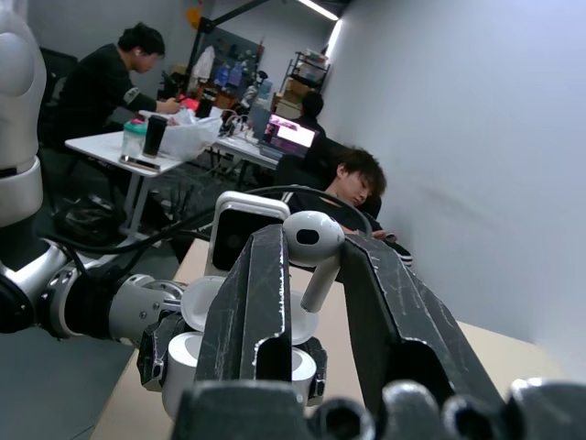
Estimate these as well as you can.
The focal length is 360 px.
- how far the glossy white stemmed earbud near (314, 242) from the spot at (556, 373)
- Straight line: 33 in.
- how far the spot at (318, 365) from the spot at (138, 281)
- Straight line: 7 in.
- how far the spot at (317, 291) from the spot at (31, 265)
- Straight line: 11 in.
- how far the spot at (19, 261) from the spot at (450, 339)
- Straight line: 12 in.
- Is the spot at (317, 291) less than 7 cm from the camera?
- No
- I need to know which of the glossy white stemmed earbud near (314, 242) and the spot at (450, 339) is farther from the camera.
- That's the glossy white stemmed earbud near (314, 242).
